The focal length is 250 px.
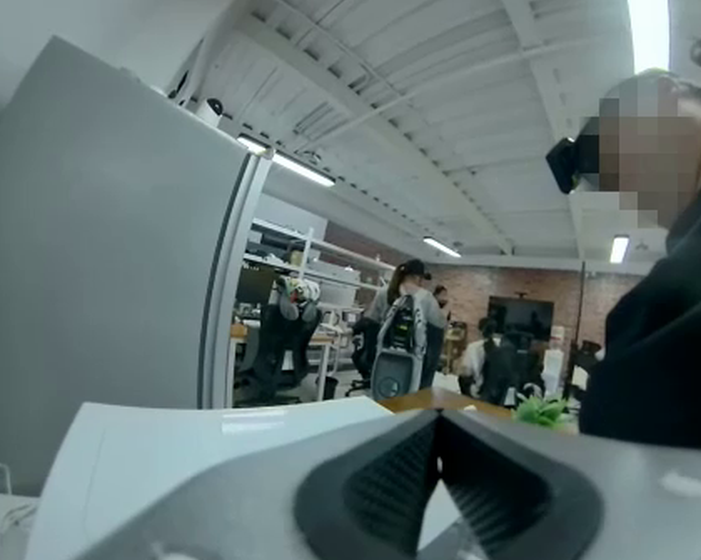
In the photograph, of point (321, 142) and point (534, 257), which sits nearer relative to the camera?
point (321, 142)

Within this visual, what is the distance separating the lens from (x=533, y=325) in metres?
3.593

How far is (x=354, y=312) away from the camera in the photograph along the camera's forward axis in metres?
3.365

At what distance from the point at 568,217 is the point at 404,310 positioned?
9.985 feet

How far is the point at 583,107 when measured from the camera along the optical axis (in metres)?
1.133

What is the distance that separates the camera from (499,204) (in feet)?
10.168

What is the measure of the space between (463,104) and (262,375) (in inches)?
105.07

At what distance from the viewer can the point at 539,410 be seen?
428mm

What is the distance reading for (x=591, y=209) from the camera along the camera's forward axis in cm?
223.0

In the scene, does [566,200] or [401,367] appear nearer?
[401,367]

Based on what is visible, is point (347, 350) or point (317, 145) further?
point (347, 350)

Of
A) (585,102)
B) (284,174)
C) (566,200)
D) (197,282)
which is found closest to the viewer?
(197,282)

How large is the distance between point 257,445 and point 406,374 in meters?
1.578

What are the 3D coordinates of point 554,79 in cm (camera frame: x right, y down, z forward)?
(120.5, -136.3, 102.6)

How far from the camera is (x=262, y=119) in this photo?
2.602 meters

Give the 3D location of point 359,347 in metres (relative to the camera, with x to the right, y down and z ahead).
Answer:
(0.087, 0.763, 2.825)

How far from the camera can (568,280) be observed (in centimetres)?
329.5

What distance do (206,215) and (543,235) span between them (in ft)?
15.828

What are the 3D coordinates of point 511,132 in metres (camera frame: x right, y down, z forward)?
(1.346, -1.366, 1.758)

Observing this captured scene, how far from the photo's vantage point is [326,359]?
8.018 ft

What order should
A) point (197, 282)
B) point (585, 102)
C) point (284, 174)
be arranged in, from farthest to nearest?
point (284, 174) → point (585, 102) → point (197, 282)

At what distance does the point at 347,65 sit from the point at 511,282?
4.173 m

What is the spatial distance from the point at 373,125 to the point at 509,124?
121.2 centimetres
